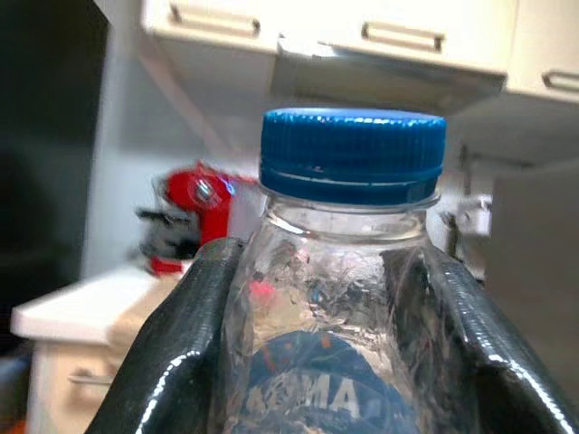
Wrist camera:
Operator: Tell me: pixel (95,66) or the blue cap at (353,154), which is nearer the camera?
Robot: the blue cap at (353,154)
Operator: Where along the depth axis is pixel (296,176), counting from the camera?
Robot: about 6.4cm
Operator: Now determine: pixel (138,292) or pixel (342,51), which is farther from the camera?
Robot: pixel (342,51)
